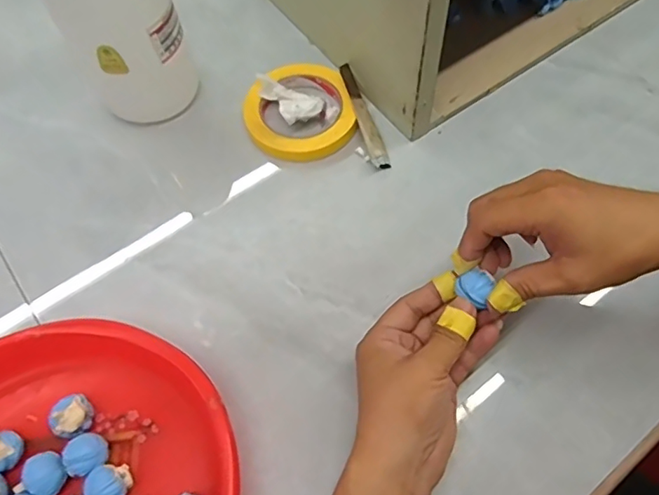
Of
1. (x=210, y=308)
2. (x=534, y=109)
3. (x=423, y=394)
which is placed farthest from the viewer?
(x=534, y=109)

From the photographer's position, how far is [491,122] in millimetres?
528

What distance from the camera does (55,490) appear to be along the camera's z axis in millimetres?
384

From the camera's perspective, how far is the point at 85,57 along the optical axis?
470mm

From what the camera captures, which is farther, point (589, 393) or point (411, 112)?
point (411, 112)

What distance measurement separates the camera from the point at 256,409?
0.415 meters

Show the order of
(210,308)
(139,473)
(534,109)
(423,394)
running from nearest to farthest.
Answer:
(423,394)
(139,473)
(210,308)
(534,109)

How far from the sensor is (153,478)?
39.4 cm

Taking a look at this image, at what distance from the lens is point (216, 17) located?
606 mm

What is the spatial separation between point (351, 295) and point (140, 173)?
23.0cm

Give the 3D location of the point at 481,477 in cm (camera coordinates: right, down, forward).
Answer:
(11.0, 16.4, 38.4)

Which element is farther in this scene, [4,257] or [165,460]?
[4,257]

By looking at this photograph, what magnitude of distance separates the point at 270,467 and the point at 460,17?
0.465m

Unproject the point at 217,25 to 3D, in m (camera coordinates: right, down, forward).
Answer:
(-0.119, -0.238, 0.599)

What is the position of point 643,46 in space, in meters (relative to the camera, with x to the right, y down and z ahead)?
(0.337, -0.215, 0.554)

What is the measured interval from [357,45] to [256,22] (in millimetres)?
146

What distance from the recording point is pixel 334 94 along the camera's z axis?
0.542 metres

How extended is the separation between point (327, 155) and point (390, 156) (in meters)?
0.059

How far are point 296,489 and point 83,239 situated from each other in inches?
11.03

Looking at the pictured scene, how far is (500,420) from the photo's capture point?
1.301ft

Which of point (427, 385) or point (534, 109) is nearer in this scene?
point (427, 385)

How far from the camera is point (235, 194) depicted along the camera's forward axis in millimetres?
501

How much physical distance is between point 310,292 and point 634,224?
0.823ft
